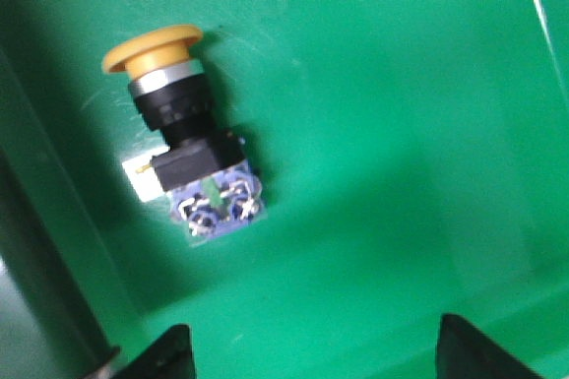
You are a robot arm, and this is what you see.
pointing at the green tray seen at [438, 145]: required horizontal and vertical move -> Right 55 mm / up 26 mm
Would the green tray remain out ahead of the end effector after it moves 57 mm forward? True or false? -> True
